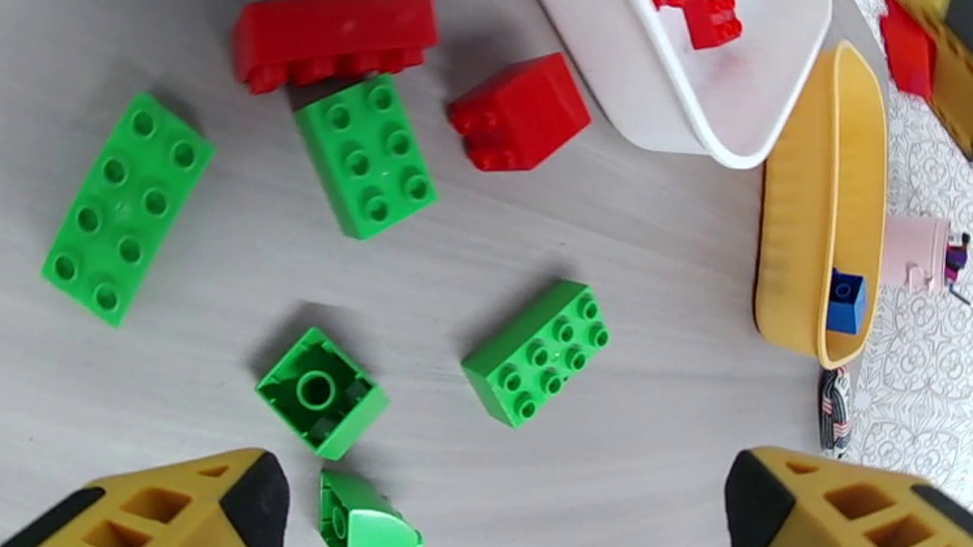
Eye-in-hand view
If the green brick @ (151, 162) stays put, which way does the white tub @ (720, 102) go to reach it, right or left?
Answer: left
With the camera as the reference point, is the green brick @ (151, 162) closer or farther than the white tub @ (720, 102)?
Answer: closer
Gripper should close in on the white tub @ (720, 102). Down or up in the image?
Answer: up
